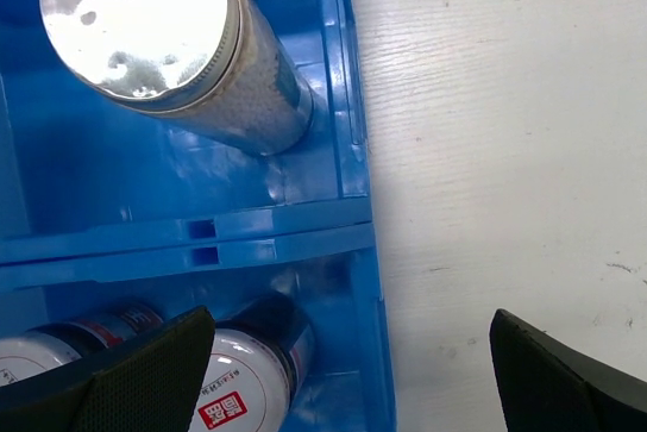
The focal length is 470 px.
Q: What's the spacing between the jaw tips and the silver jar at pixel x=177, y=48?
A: 9.6 cm.
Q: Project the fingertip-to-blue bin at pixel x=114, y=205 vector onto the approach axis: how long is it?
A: 13.3 cm.
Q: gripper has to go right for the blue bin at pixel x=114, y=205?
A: No.
